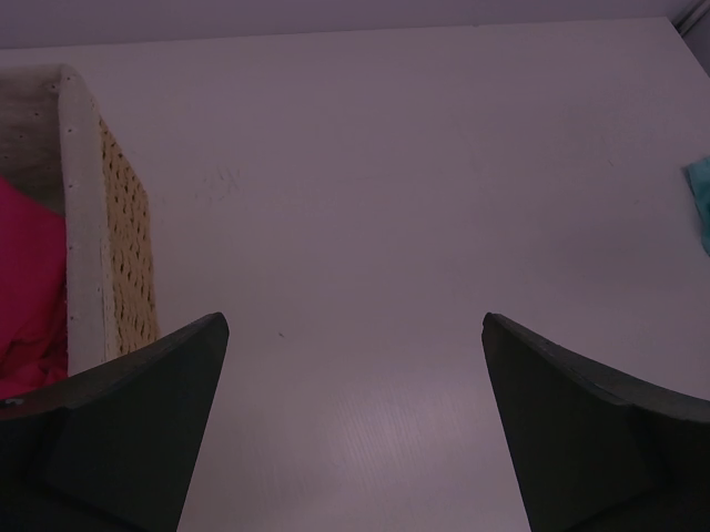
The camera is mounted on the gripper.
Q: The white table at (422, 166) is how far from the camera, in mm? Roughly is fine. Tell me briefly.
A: About 566 millimetres from the camera.
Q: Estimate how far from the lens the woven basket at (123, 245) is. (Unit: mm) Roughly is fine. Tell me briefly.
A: About 370 millimetres from the camera.
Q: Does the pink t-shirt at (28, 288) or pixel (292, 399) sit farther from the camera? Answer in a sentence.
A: Pixel (292, 399) is more distant.
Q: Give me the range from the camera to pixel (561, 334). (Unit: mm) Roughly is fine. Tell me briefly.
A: Estimated at 507 millimetres.
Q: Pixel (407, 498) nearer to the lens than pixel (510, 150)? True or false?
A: true
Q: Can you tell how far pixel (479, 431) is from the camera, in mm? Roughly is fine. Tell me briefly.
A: Looks like 449 millimetres.
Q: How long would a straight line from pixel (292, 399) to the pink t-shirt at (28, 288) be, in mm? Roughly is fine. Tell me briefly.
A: Roughly 243 millimetres.
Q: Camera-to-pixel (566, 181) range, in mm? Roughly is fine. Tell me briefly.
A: Roughly 597 millimetres from the viewpoint.
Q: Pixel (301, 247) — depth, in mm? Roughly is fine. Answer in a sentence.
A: The camera is 495 millimetres from pixel (301, 247).
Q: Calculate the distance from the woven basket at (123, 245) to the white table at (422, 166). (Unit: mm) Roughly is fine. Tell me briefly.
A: About 364 millimetres.
